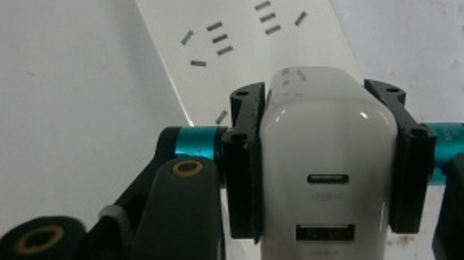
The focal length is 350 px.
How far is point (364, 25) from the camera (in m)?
0.198
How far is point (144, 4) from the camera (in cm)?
16.9
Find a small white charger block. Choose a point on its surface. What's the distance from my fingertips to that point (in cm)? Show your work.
Where the fingertips would meet: at (313, 151), depth ≈ 11.2 cm
Small white charger block: at (327, 126), depth ≈ 6.3 cm
Ahead = object depth − fingertip depth = 6.3 − 11.2 = -4.9 cm
Right of the fingertips ≈ -0.1 cm
Down from the fingertips ≈ -0.7 cm
Distance = √(ahead² + right² + down²) = √((-4.9)² + (-0.1)² + (-0.7)²) = 5.0 cm
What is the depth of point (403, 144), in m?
0.066
